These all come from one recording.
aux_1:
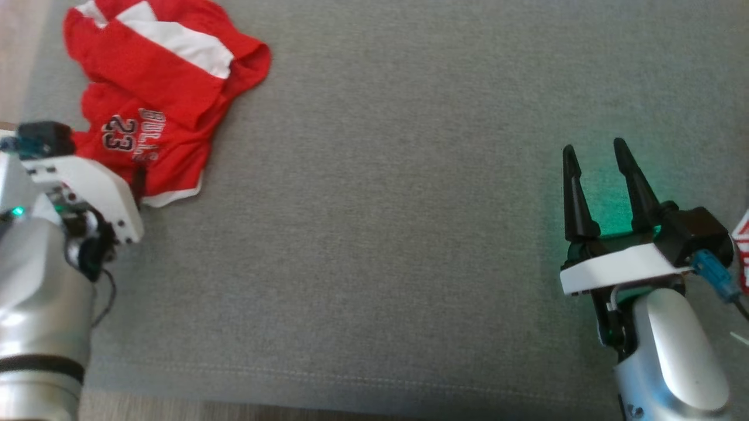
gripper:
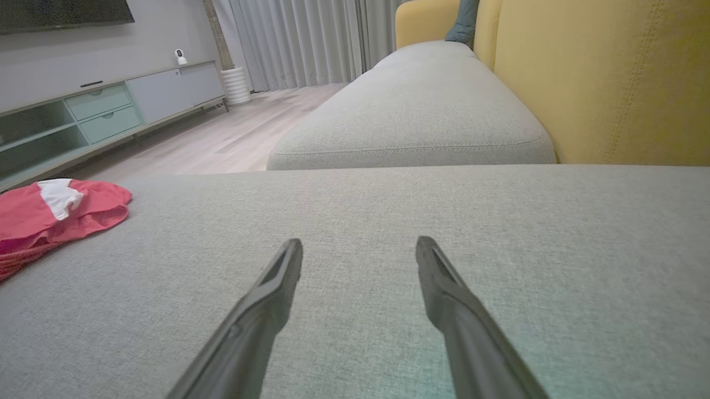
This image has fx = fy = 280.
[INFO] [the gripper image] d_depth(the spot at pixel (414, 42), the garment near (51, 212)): 2.194 meters
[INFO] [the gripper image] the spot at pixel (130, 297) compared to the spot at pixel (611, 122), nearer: the spot at pixel (130, 297)
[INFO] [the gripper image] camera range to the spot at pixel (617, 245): 0.168 meters
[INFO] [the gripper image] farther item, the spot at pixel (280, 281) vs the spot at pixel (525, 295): the spot at pixel (525, 295)
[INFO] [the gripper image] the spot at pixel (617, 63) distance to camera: 0.360 meters
